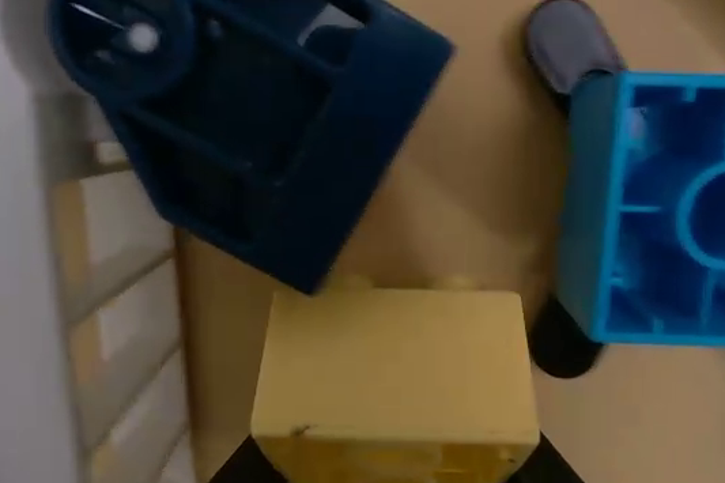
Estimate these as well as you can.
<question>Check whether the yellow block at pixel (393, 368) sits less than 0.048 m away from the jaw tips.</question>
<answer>yes</answer>
